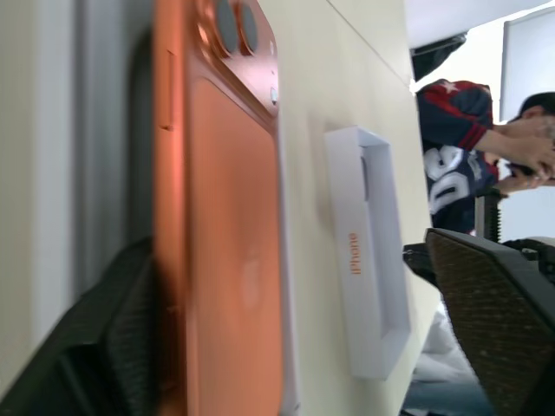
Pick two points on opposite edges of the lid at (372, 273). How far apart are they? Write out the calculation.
True span ≈ 20.2 cm
Endpoints: (356, 126), (384, 380)
Span in the image = sqrt((384 - 356)^2 + (380 - 126)^2) = 256 px
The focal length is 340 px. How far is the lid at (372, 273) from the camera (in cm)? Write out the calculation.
Depth = focal length * true span / span in the image = 340 * 20.2 / 256 = 26.8 cm
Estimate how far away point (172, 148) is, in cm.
8.1
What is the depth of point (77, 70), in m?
0.094
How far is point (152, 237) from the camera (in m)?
0.080
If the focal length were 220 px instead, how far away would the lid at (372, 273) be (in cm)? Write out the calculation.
Depth = focal length * true span / span in the image = 220 * 20.2 / 256 = 17.4 cm
